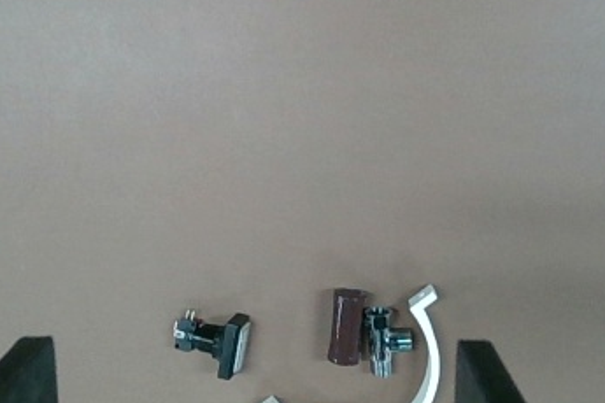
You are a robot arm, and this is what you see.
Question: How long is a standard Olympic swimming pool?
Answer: A standard Olympic swimming pool is 50 metres long.

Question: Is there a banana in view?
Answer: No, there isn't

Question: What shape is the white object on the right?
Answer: A curved arc

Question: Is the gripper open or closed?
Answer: Open

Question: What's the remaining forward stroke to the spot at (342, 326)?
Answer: 41.2 cm

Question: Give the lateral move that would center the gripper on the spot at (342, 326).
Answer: right by 4.8 cm

